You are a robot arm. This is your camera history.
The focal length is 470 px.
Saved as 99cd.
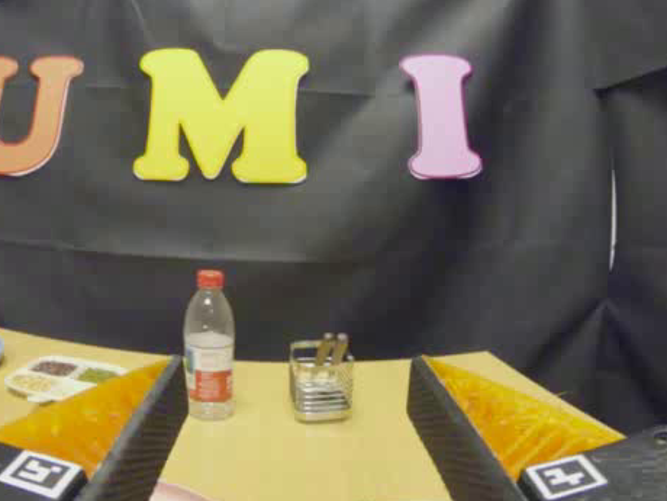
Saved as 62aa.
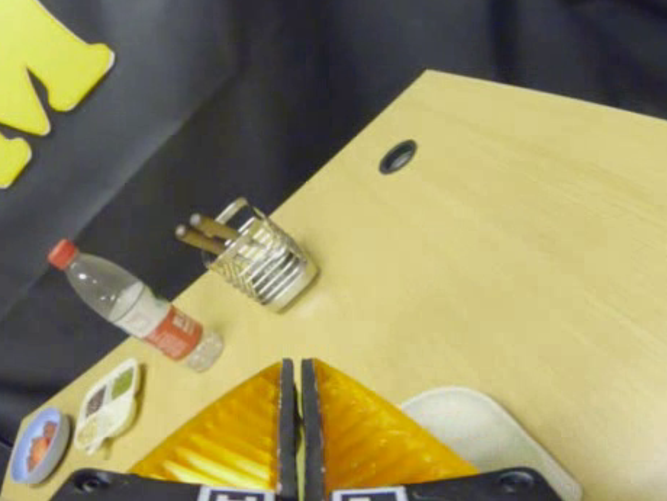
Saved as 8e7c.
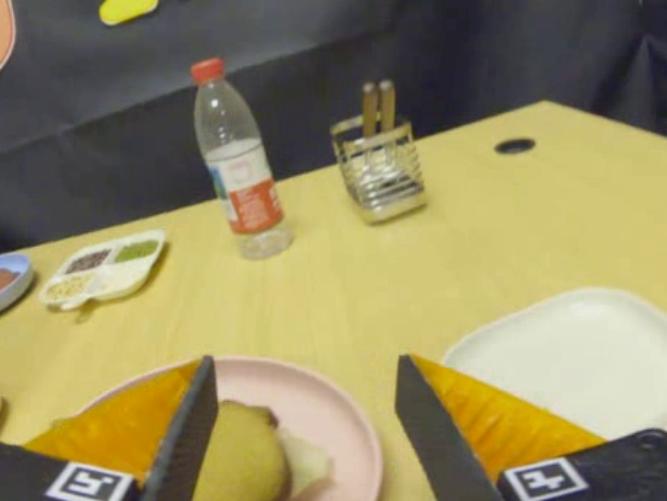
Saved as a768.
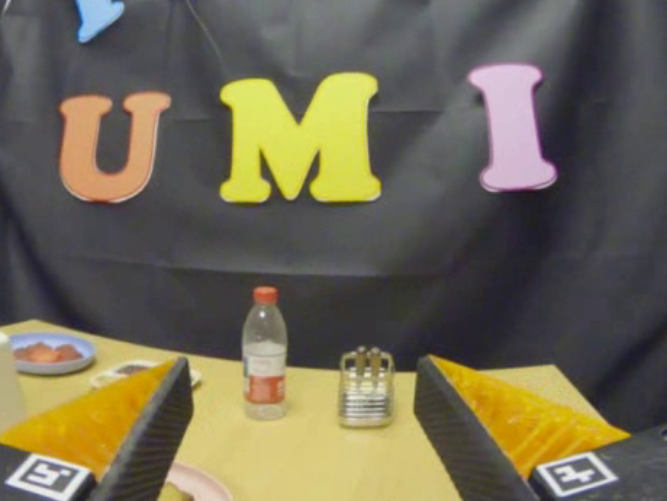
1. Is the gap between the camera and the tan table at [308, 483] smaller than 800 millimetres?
yep
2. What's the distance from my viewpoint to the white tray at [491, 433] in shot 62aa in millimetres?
~244 millimetres
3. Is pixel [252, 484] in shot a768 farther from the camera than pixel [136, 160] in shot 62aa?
nope
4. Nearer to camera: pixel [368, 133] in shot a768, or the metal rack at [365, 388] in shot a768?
the metal rack at [365, 388] in shot a768
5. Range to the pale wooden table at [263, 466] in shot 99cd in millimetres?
~468 millimetres
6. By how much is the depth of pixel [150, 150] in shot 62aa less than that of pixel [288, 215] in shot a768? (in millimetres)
259 millimetres
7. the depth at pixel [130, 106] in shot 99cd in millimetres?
~863 millimetres
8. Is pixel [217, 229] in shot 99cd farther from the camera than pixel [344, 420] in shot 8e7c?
yep
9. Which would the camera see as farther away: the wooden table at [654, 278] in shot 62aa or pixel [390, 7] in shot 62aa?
pixel [390, 7] in shot 62aa
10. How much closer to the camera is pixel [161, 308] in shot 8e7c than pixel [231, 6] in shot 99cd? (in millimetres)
413 millimetres
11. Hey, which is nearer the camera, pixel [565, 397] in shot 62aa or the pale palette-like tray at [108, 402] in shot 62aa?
pixel [565, 397] in shot 62aa
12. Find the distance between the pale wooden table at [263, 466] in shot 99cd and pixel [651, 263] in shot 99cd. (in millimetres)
~903 millimetres
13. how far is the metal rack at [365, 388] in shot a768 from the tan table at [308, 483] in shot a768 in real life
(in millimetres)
~189 millimetres
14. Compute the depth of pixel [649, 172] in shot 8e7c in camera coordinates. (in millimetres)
~426 millimetres
